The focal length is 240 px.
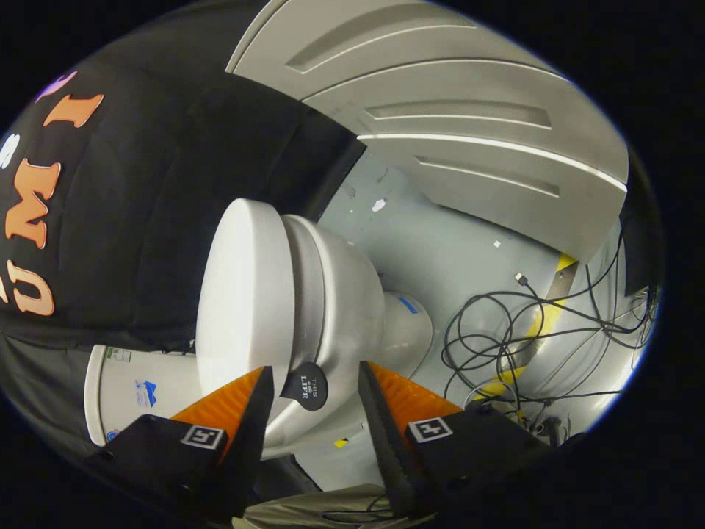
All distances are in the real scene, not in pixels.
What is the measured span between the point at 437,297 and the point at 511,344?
0.227 meters

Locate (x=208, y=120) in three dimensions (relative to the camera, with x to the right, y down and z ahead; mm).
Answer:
(-470, -597, 586)

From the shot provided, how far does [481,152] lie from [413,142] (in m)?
0.107

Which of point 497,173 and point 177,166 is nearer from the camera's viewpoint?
point 497,173

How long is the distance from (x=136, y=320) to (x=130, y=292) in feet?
0.760

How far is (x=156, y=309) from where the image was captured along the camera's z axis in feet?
2.928

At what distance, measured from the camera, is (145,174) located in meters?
0.554

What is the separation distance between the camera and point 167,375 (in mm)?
372

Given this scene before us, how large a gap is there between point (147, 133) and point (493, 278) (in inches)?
44.42

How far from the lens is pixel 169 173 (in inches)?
24.37

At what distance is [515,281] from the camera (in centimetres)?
42.7

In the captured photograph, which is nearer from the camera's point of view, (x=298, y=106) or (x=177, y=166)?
(x=177, y=166)

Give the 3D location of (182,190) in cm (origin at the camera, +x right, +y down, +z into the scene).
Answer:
(-61.7, -33.1, 69.5)

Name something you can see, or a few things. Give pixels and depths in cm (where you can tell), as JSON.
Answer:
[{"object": "toilet lid", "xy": [244, 294]}, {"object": "pale grey floor", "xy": [446, 249], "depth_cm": 55.8}, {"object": "light grey panelled door", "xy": [460, 117], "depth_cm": 18.3}, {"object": "white toilet", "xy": [343, 308]}]

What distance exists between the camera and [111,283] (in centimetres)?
65.9

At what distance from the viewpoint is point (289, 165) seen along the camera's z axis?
0.910 meters

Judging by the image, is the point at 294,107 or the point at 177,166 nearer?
the point at 177,166

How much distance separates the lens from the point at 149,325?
35.53 inches
